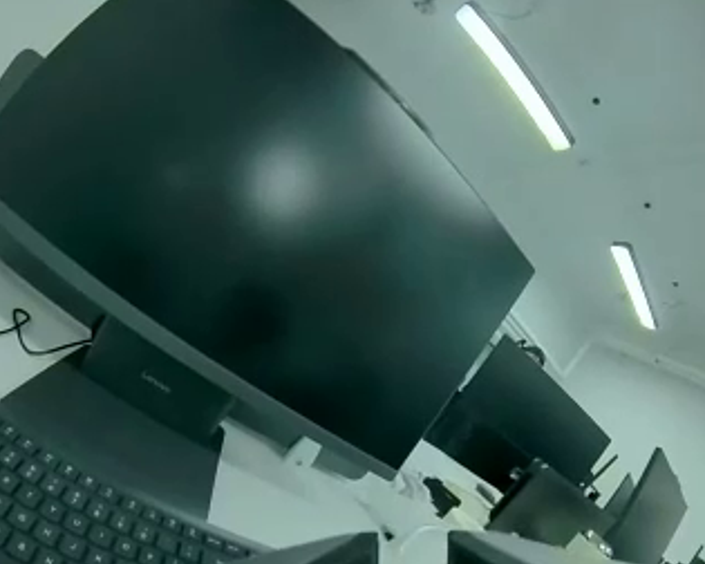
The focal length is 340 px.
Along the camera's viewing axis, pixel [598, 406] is 2899 millimetres out.
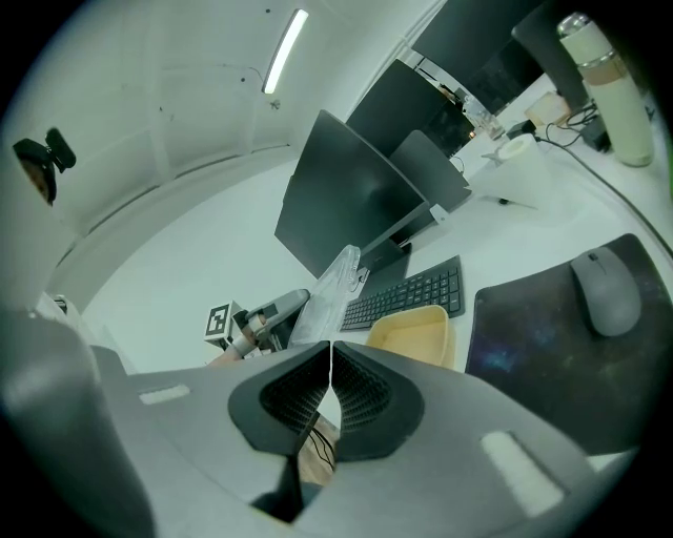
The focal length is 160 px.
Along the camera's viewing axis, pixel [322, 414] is 298 millimetres out.
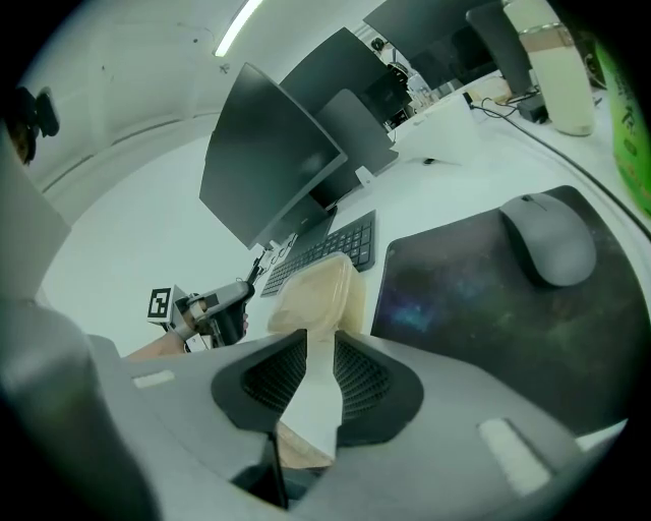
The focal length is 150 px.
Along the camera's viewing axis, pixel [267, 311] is 395 millimetres out.
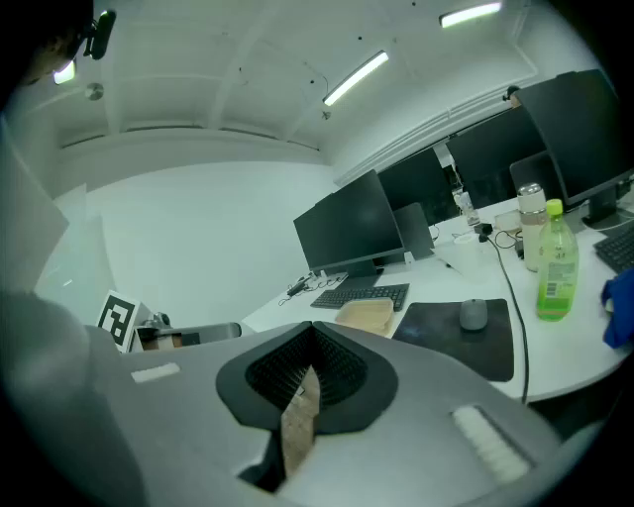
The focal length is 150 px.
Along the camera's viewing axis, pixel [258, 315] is 852 millimetres out.
